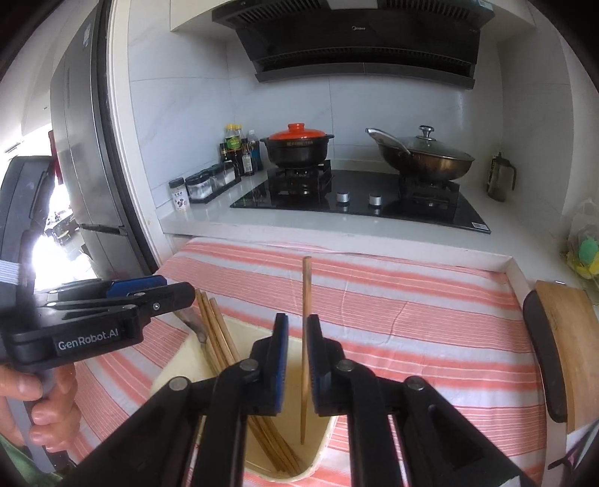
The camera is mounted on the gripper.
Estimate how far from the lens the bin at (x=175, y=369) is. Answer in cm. Roughly 19.0 cm
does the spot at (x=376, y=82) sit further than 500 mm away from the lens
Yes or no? Yes
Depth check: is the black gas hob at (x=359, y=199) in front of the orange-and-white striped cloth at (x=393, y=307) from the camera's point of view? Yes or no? No
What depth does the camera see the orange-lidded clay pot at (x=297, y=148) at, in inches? Roughly 25.7 in
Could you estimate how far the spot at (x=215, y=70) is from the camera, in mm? Roughly 735 mm
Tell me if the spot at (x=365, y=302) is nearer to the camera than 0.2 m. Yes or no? No
